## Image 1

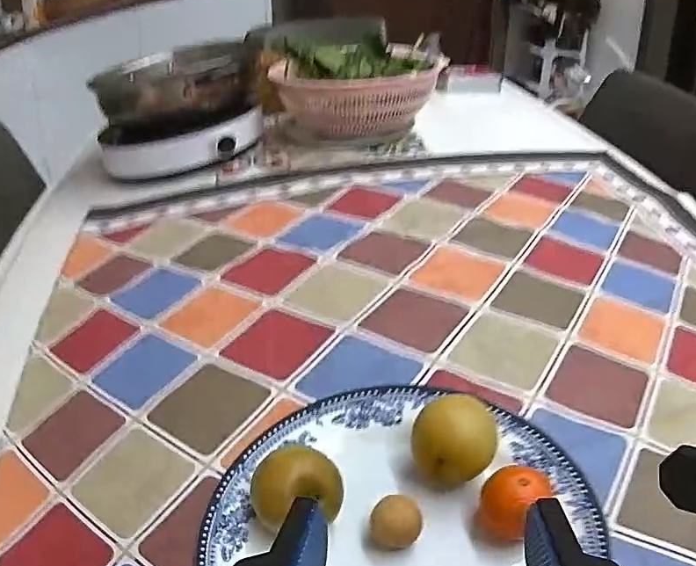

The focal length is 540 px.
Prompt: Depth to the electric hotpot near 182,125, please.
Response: It's about 0.698 m away.

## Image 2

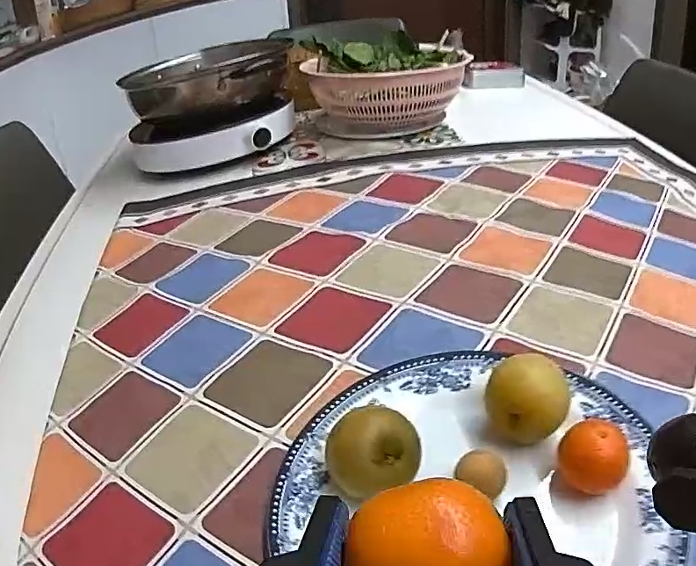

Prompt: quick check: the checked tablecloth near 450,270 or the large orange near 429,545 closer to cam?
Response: That's the large orange.

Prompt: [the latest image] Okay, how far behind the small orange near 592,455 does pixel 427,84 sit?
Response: Something like 0.444 m.

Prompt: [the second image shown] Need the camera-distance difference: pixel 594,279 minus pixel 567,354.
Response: That's about 0.073 m.

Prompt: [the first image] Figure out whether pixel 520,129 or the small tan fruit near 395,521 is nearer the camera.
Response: The small tan fruit near 395,521 is the nearer one.

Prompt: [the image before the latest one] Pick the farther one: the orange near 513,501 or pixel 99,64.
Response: Pixel 99,64, I'd say.

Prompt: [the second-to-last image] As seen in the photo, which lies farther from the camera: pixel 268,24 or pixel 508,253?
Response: pixel 268,24

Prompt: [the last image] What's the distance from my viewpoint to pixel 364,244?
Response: That's 0.500 m.

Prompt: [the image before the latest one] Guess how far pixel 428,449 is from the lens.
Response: Estimated at 0.277 m.

